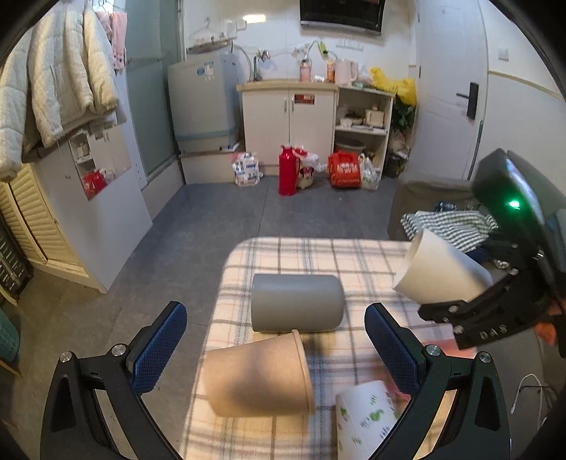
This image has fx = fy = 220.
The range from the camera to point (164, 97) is 50.8 inches.
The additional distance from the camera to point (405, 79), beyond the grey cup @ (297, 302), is 38.1 inches.
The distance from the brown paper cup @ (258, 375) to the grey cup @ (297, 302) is 3.6 inches.
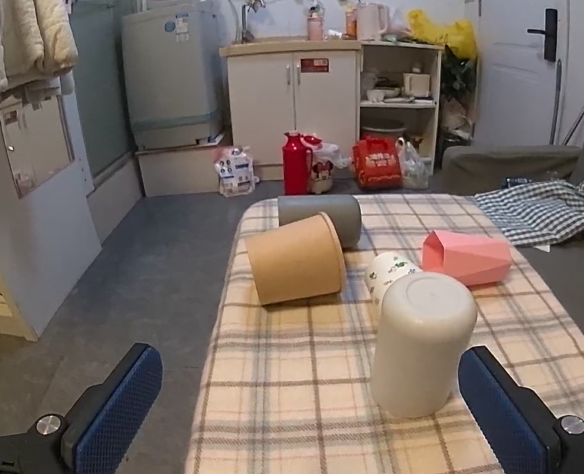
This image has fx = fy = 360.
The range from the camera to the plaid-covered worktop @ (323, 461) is 9.0 inches.
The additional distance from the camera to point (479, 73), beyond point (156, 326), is 32.3 inches.
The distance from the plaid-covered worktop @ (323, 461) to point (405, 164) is 73.4 inches.
